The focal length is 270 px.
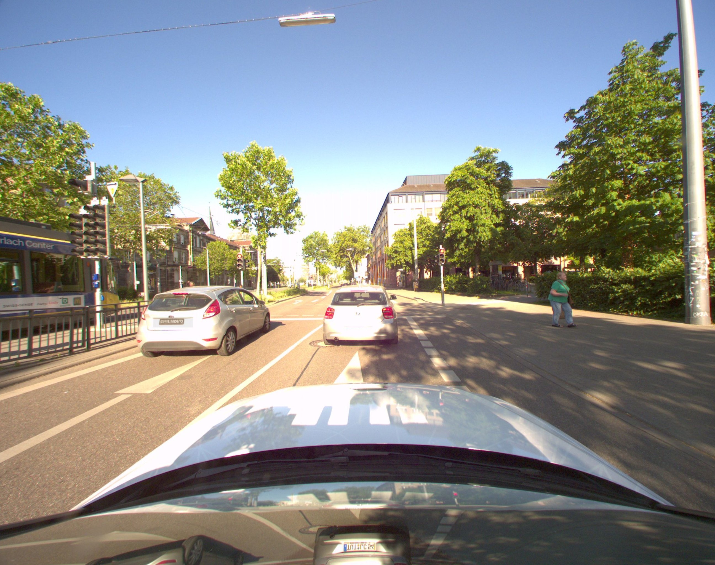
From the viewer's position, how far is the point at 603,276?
32.9ft

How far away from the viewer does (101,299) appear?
28.9 feet

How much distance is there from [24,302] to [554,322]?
1541 centimetres

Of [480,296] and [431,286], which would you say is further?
[431,286]

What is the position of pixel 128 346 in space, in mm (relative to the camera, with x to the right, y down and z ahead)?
(-5438, 1490, 6204)

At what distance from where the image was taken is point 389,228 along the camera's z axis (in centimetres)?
5894

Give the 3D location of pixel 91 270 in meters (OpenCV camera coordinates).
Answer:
(-10.82, -0.43, 10.70)

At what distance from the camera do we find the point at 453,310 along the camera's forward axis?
1311 cm

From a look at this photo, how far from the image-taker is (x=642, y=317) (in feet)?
27.4

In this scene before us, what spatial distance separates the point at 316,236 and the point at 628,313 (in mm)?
57130

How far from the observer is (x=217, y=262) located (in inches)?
2516

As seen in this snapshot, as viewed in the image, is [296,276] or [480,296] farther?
[296,276]

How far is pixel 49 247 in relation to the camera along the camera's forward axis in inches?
334

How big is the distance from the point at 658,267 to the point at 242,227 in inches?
906

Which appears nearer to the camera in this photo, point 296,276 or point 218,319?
point 218,319

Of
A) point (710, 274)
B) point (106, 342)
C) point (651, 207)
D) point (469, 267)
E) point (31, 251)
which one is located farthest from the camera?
point (469, 267)

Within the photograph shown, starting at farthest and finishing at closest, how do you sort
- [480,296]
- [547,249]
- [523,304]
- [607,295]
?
[547,249], [480,296], [523,304], [607,295]

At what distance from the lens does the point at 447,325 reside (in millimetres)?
8830

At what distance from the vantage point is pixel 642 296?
8908 millimetres

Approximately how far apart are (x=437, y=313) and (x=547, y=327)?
4801 mm

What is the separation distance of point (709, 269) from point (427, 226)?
29633 millimetres

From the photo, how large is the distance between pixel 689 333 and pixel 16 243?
17.5 m

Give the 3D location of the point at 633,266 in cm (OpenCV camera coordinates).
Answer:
(1051, -54, 1038)
